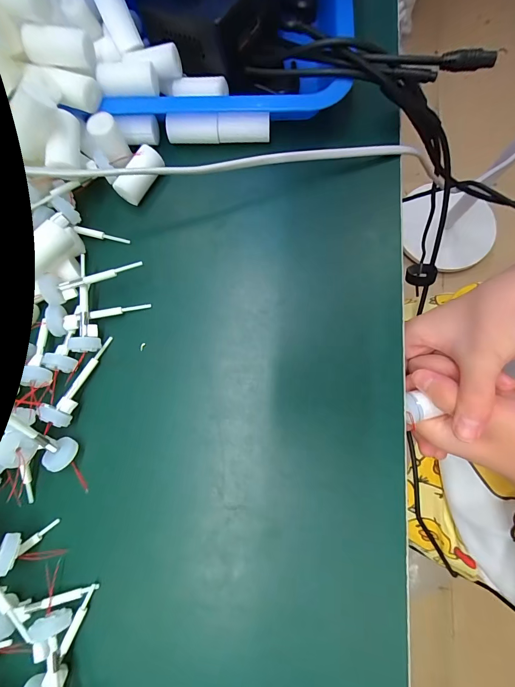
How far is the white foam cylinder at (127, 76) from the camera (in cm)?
23.6
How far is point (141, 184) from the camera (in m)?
0.236
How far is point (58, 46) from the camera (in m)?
0.204
